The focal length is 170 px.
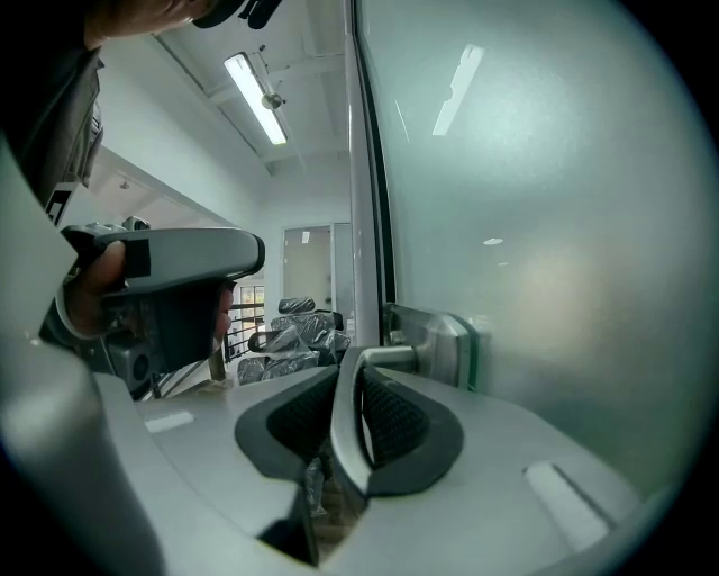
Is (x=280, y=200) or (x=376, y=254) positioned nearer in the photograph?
(x=376, y=254)

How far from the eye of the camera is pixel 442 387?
75 mm

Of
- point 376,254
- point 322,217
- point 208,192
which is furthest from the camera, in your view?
point 322,217

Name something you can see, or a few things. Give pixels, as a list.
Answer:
- handle [393, 358]

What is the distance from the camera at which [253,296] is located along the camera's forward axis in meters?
3.147

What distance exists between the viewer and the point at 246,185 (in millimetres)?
2642

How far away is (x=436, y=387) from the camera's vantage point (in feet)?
0.249

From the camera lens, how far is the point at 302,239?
3.116 metres

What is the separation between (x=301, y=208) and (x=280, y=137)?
148.4 cm

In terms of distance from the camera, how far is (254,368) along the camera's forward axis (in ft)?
3.400

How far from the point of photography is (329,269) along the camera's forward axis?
3.085 metres

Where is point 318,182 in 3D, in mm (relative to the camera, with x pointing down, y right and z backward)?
(-2057, -773, -3083)

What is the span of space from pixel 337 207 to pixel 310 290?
1.657 metres

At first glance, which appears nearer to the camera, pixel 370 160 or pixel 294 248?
pixel 370 160

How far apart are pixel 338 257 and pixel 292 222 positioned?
118.0cm

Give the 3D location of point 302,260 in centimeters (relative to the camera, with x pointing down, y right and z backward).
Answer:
(-46.3, -102.1, -310.7)

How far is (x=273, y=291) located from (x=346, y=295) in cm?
142.3

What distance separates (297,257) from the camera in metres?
3.112
